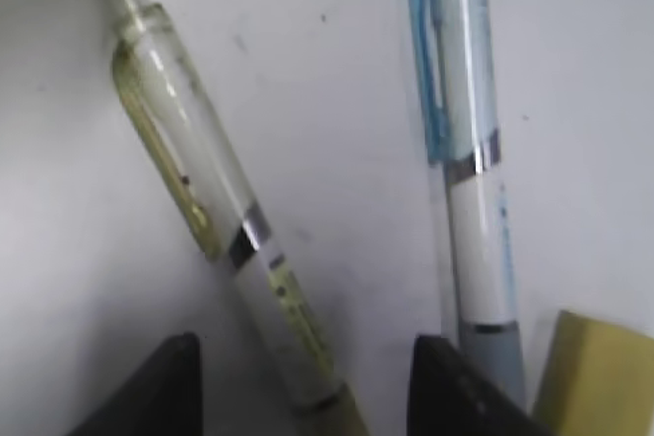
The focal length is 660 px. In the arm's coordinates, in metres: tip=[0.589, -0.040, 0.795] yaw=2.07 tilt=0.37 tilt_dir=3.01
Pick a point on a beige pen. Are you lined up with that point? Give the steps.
Beige pen: at (252, 273)
Spot straight below the gripper: (283, 367)
Offset right in the image ≈ -0.006 m
Offset up in the image ≈ 0.019 m
Image right, in the arm's axes = (cos(yaw), sin(yaw)) = (cos(2.07), sin(2.07)) = (-0.479, 0.878)
Image up, in the arm's axes = (-sin(yaw), cos(yaw)) = (-0.878, -0.479)
Move = offset right * image right + offset up * image up = -0.006 * (-0.479, 0.878) + 0.019 * (-0.878, -0.479) = (-0.014, -0.014) m
Goal = tip + move = (0.589, -0.040) + (-0.014, -0.014) = (0.575, -0.054) m
Length of the move = sqrt((-0.014)^2 + (-0.014)^2) = 0.01980 m
Lined up (within 0.02 m)? 0.01980 < 0.02, so yes
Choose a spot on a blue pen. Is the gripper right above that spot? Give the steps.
Blue pen: at (468, 196)
Spot straight below the gripper: (283, 367)
Offset right in the image ≈ 0.043 m
Offset up in the image ≈ 0.036 m
Image right, in the arm's axes = (cos(yaw), sin(yaw)) = (cos(2.07), sin(2.07)) = (-0.479, 0.878)
Image up, in the arm's axes = (-sin(yaw), cos(yaw)) = (-0.878, -0.479)
Move = offset right * image right + offset up * image up = 0.043 * (-0.479, 0.878) + 0.036 * (-0.878, -0.479) = (-0.052, 0.021) m
Goal = tip + move = (0.589, -0.040) + (-0.052, 0.021) = (0.537, -0.019) m
Length of the move = sqrt((-0.052)^2 + 0.021^2) = 0.056 m
Lined up (within 0.02 m)? 0.056 >= 0.02, so no
